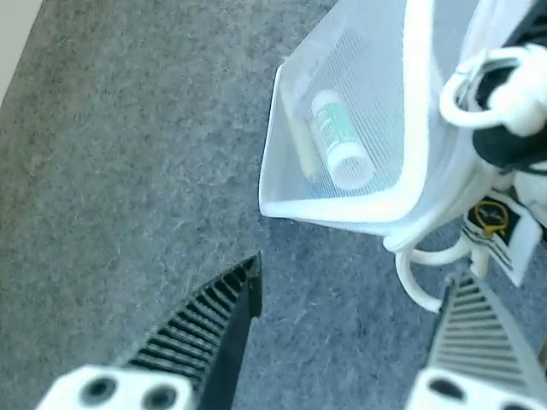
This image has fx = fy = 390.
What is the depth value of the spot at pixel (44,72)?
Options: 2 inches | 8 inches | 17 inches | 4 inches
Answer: 17 inches
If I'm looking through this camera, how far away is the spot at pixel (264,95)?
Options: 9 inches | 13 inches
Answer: 13 inches
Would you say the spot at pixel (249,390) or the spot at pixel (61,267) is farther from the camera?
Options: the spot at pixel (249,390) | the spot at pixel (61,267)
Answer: the spot at pixel (61,267)
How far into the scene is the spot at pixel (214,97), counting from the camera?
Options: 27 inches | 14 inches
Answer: 14 inches
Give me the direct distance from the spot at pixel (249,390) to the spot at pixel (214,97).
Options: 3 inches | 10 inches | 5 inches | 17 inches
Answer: 10 inches
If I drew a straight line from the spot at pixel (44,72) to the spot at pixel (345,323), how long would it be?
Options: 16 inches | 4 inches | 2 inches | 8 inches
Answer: 16 inches
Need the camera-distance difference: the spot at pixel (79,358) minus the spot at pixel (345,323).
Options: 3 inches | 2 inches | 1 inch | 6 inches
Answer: 3 inches
